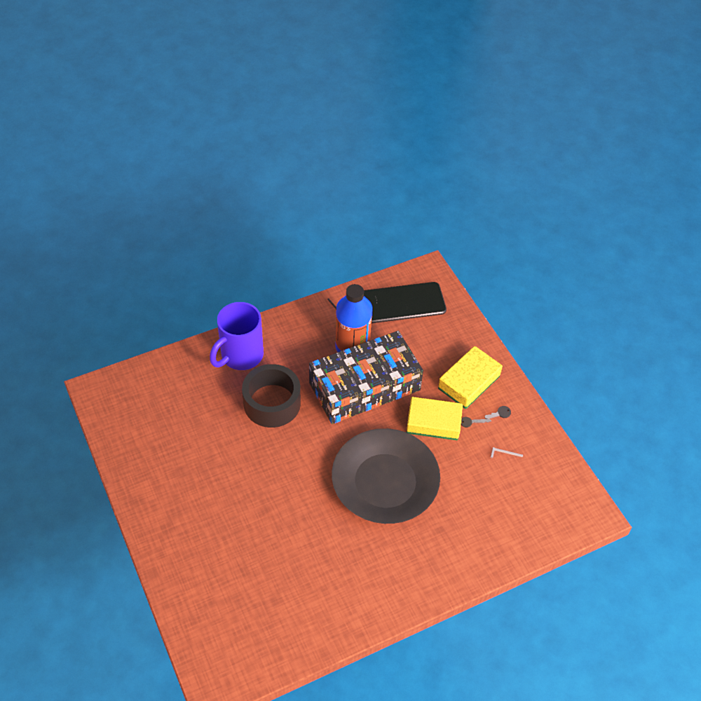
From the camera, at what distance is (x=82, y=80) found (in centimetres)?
337.2

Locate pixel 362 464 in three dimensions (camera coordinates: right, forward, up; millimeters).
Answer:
(20, 1696, -188)

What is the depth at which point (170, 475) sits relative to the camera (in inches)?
66.10

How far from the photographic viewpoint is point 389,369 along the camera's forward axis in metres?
1.74

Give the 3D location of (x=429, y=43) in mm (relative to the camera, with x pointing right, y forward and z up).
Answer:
(271, 3534, 1055)

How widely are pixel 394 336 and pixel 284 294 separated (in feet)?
3.67

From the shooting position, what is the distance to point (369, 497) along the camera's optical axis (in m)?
1.66

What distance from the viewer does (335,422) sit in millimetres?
1744

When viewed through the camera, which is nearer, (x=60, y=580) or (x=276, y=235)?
(x=60, y=580)

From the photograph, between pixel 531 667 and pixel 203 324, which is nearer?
pixel 531 667

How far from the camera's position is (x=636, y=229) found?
3.04 m

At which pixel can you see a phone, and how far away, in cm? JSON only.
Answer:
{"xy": [406, 301], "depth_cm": 189.7}

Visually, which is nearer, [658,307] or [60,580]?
[60,580]

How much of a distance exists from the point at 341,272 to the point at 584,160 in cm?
89.4

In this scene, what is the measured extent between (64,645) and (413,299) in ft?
3.64

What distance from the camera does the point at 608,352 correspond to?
9.085ft

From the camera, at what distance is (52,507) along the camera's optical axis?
2.45m

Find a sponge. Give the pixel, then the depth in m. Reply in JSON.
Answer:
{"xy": [434, 418], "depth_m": 1.721}

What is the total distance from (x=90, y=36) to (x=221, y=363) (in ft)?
7.06
